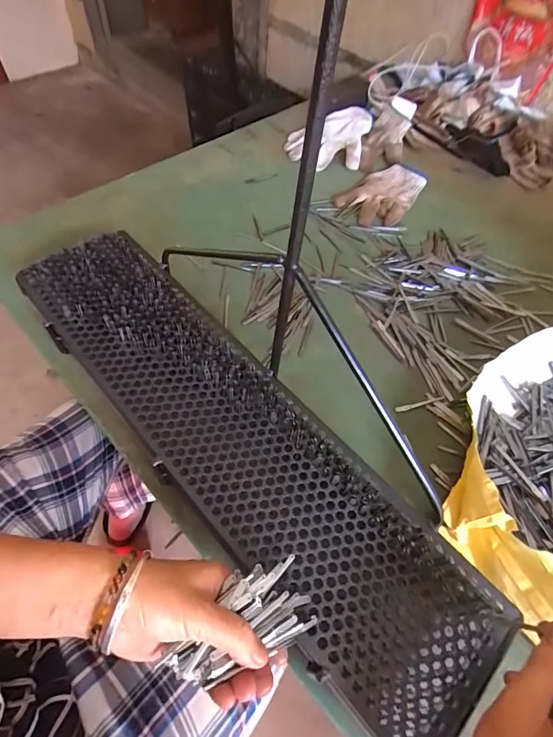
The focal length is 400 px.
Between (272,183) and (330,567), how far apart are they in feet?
2.17

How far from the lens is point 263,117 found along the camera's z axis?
2.786 feet

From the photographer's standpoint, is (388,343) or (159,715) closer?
(159,715)

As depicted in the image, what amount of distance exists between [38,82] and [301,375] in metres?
2.46

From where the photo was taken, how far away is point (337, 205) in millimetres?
704

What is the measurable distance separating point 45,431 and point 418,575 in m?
0.47

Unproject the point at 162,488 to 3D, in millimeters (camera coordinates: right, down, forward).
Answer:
(-120, 127, 419)

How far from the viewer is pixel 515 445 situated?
452mm

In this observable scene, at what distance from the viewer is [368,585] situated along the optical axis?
1.072 feet

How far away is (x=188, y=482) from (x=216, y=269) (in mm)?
357

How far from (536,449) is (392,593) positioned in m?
0.25

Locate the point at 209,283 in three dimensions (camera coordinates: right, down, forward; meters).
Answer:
(-0.102, -0.128, 0.602)

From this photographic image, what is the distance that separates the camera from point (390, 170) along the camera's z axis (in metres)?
0.77

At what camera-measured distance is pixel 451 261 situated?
2.112 ft

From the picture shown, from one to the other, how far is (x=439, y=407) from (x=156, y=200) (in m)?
0.56

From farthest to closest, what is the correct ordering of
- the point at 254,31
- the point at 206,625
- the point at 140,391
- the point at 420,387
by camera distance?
the point at 254,31, the point at 420,387, the point at 140,391, the point at 206,625

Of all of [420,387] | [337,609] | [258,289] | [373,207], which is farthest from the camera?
[373,207]

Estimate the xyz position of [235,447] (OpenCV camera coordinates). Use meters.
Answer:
(-0.039, 0.075, 0.381)

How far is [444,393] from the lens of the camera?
51.1cm

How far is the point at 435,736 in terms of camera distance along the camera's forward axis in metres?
0.27

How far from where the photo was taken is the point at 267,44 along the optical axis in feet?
4.37

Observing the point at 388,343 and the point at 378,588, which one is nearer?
the point at 378,588

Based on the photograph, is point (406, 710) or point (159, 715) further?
point (159, 715)
